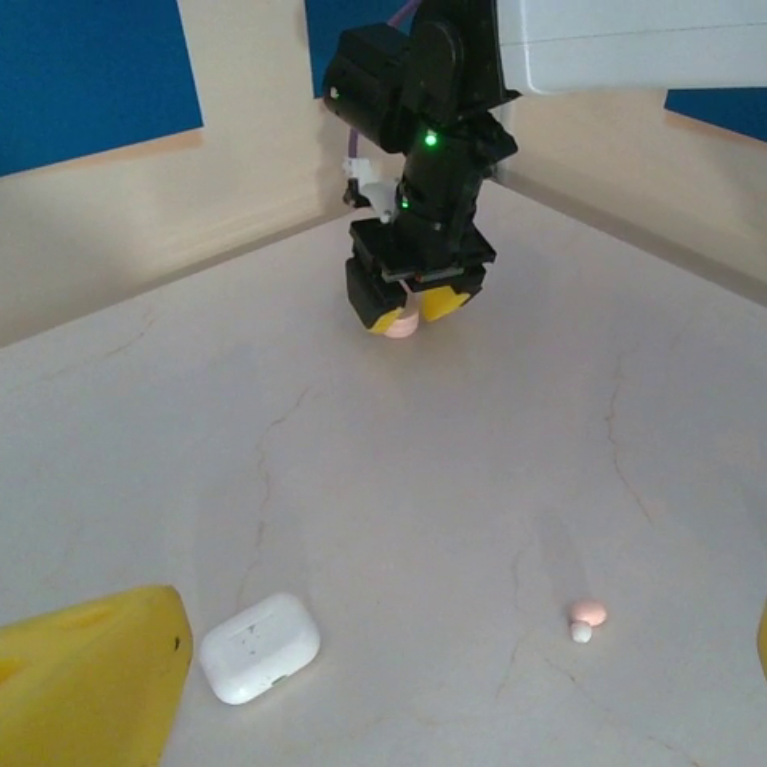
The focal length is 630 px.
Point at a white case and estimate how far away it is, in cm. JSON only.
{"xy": [266, 643], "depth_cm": 33.3}
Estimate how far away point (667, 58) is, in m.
0.301
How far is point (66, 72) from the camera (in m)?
0.481
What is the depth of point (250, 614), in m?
0.344
